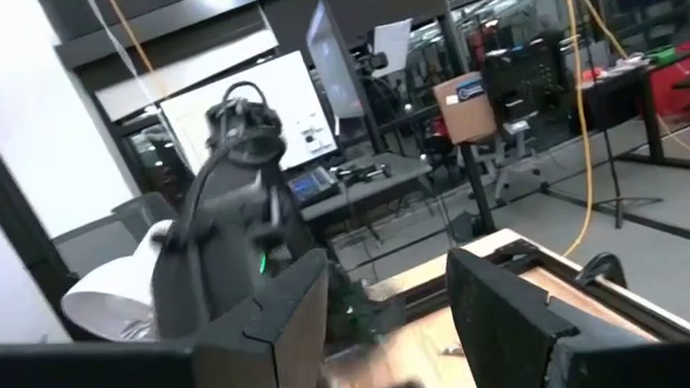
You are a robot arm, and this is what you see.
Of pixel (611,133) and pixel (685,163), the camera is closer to pixel (685,163).
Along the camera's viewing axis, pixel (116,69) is 3.20 meters out.
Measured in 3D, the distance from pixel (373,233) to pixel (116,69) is 2.63 meters.
